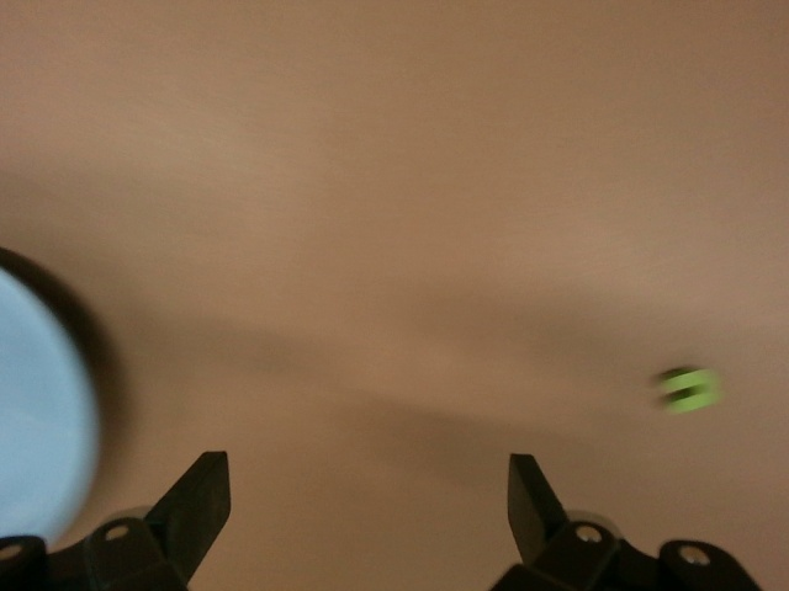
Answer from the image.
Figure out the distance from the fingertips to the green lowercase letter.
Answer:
about 220 mm
